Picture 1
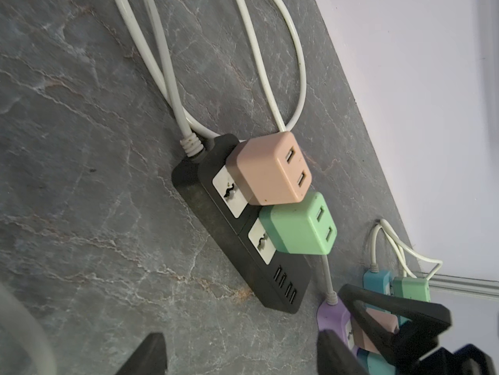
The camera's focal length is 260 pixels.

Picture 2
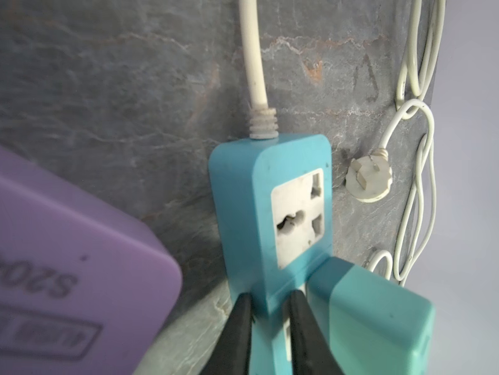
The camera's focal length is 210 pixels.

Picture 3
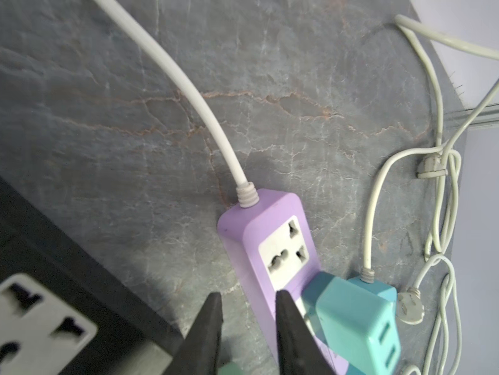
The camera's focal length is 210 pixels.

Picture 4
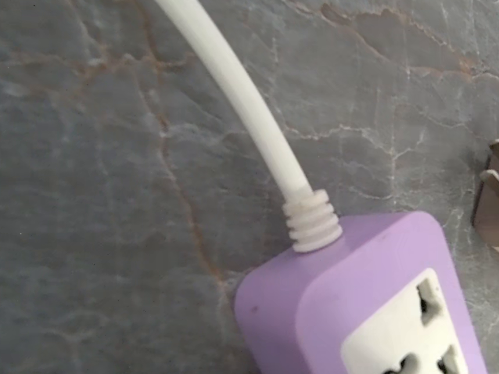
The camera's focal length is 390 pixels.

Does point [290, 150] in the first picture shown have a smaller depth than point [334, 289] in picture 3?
No.
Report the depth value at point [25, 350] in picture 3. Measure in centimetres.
Around 6.8 cm.
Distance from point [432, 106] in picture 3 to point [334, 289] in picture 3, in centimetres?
Around 37.2 cm.
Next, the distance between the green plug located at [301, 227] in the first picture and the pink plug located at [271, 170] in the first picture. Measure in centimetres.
Around 4.8 cm.
